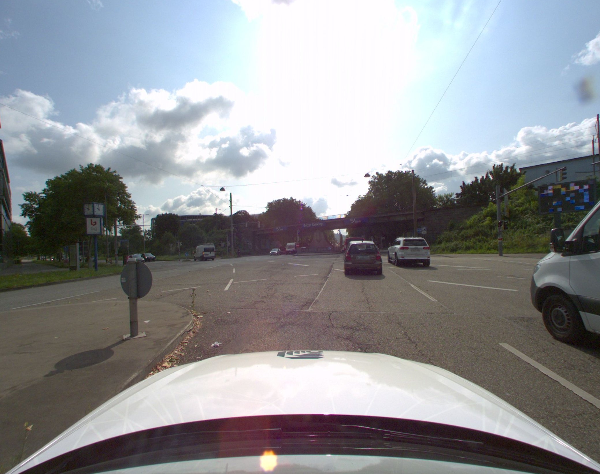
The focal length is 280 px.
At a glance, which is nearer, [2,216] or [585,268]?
[585,268]

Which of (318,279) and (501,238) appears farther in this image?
(501,238)

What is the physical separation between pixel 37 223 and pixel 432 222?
7015 centimetres

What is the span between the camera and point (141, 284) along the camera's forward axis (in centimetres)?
1342

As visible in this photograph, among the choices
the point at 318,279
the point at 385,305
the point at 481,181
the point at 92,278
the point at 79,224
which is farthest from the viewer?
the point at 481,181

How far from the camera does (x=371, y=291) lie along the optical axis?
9.29 metres

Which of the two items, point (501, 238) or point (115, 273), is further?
point (501, 238)

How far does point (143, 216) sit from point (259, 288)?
45.7m

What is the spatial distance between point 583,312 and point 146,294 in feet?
37.5

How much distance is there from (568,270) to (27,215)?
69535mm

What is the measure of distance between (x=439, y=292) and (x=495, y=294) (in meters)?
1.48

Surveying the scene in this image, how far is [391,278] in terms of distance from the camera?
12.4m

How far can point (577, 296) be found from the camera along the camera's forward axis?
379cm

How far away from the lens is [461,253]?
31489 mm

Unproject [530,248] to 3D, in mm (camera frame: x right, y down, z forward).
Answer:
(3488, 170, 4296)

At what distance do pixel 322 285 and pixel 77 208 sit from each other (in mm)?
47372

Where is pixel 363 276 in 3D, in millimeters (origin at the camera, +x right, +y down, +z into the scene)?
(3000, 1847, 13294)

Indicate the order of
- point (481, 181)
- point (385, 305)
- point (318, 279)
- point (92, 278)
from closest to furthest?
1. point (385, 305)
2. point (318, 279)
3. point (92, 278)
4. point (481, 181)

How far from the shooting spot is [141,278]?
16.4 m

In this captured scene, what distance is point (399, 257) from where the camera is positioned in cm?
1683

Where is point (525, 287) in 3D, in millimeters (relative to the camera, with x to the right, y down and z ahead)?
(3847, 849, 4831)

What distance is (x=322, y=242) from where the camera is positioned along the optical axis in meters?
59.8

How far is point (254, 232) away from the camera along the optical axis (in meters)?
75.3
